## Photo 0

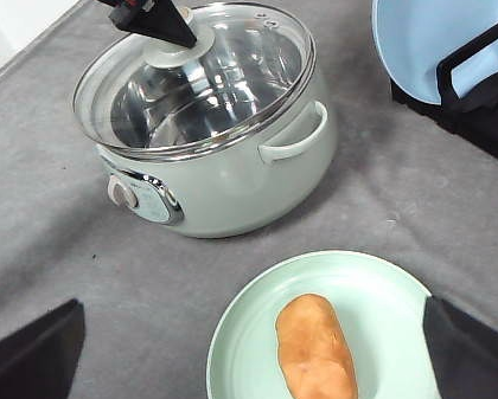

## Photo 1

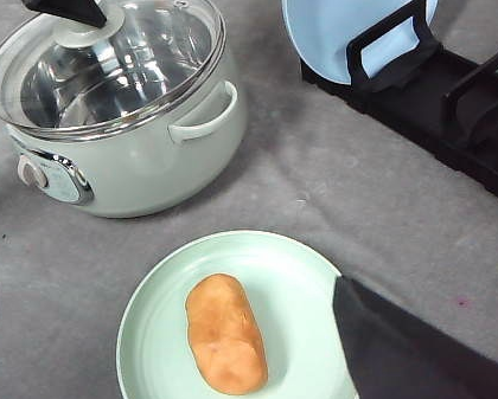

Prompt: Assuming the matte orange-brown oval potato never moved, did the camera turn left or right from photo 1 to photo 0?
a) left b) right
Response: a)

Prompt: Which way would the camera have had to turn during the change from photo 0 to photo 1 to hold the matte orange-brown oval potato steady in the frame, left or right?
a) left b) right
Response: a)

